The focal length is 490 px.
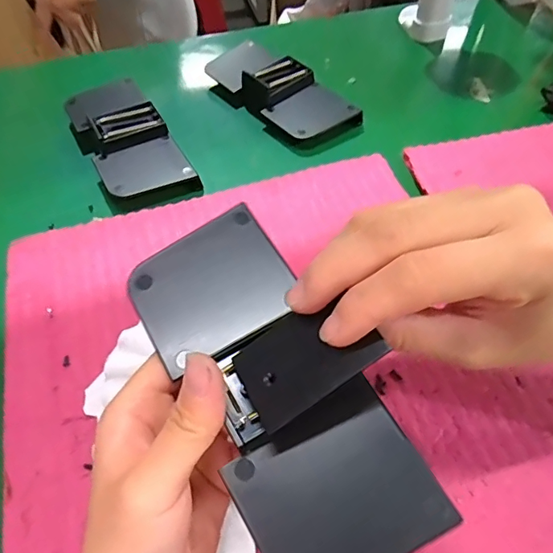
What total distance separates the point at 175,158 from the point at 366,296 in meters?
0.29

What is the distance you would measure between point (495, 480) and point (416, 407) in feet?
0.18

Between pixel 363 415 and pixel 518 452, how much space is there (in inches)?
5.30

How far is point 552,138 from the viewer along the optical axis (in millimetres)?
432

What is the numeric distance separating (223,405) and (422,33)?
521 millimetres

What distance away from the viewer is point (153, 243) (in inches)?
14.82

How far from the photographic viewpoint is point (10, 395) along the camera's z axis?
0.30 m

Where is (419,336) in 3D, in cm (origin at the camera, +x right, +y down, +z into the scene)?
(5.5, 2.3, 18.8)

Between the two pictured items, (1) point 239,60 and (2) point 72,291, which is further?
(1) point 239,60

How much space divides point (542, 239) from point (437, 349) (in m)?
0.06

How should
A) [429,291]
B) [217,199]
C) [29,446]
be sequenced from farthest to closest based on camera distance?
[217,199], [29,446], [429,291]

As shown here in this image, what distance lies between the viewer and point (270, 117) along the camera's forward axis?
458 millimetres

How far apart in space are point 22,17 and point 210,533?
71.9 cm

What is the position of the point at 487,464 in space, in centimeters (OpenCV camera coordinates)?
(11.8, 10.5, 27.6)

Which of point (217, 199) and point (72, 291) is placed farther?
point (217, 199)

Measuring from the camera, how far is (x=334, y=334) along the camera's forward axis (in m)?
0.18

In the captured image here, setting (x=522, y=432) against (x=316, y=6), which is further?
(x=316, y=6)

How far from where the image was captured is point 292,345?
193mm

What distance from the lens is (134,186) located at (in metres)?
0.40

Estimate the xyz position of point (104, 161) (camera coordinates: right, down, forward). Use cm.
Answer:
(-14.3, -9.6, 41.0)

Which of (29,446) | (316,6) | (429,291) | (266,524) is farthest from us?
(316,6)

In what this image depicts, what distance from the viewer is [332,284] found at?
0.585 feet

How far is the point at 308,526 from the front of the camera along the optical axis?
0.19m
